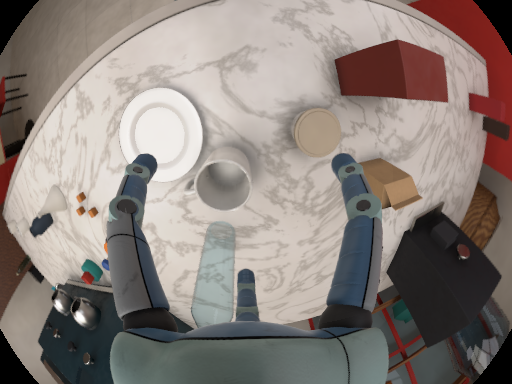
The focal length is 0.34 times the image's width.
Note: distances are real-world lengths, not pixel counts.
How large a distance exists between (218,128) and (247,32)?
0.665ft

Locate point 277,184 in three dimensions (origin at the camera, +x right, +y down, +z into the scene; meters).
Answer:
(0.047, -0.017, 0.383)

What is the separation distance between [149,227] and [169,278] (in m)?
0.25

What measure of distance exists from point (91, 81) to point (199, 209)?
17.17 inches

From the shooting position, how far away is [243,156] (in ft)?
1.04

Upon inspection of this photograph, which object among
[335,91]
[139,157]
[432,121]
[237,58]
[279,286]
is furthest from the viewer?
[279,286]

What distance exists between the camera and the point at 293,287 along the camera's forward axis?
597 mm

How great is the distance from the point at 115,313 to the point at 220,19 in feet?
3.45

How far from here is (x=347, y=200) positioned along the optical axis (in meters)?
0.08

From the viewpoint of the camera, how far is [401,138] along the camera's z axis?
33.9 cm

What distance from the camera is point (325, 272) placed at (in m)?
0.57

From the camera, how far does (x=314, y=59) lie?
0.26m

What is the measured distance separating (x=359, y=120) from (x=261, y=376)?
424mm

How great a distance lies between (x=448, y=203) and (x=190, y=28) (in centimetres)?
118.7

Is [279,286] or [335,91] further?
[279,286]

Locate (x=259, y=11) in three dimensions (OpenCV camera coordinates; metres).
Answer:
(0.007, -0.343, 0.205)

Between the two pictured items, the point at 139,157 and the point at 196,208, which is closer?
the point at 139,157

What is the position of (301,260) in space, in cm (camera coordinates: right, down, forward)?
(14.5, 21.9, 51.6)

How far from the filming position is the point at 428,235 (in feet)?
1.45

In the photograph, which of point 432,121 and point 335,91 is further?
point 432,121

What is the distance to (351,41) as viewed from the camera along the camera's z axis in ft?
0.76

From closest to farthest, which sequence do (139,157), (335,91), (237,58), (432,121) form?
(139,157) → (237,58) → (335,91) → (432,121)

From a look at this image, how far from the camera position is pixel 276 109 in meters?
0.31
